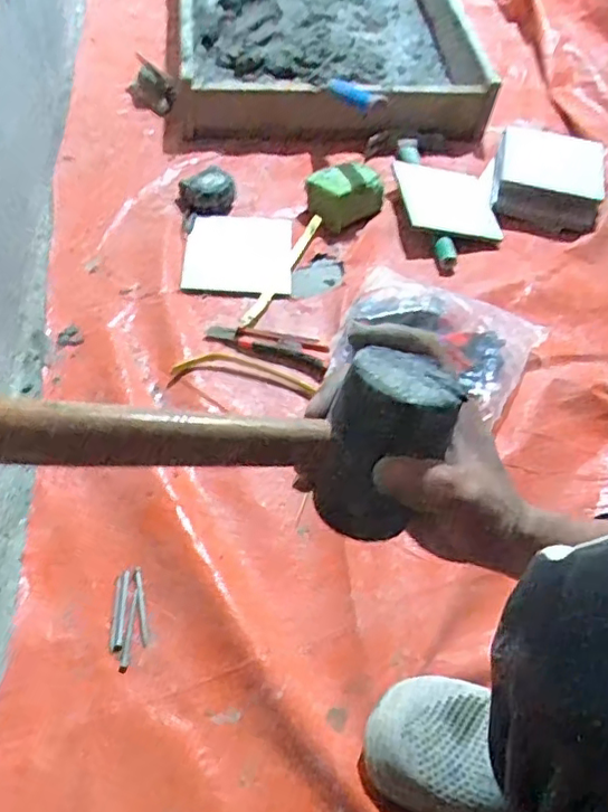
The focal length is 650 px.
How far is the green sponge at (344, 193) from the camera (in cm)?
96.9
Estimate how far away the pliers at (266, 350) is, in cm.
82.9
